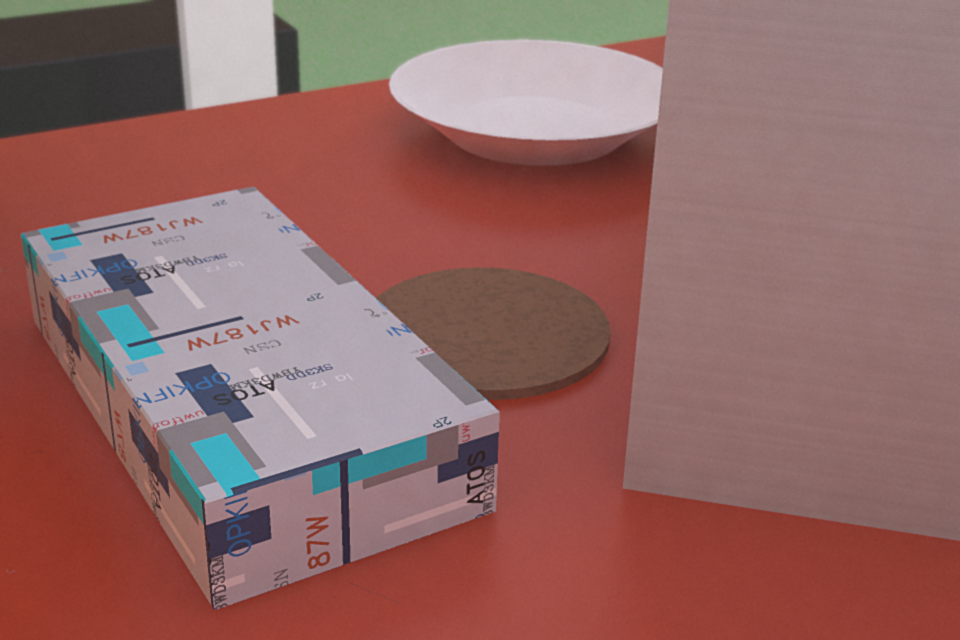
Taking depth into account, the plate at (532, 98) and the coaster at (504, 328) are 9.7 inches apart.
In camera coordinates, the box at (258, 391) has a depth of 15.4 inches.
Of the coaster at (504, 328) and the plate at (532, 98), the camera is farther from the plate.
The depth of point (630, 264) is 21.7 inches.
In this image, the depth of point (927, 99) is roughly 13.3 inches.
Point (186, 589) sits 14.6 inches from the camera.
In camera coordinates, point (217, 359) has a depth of 15.9 inches.
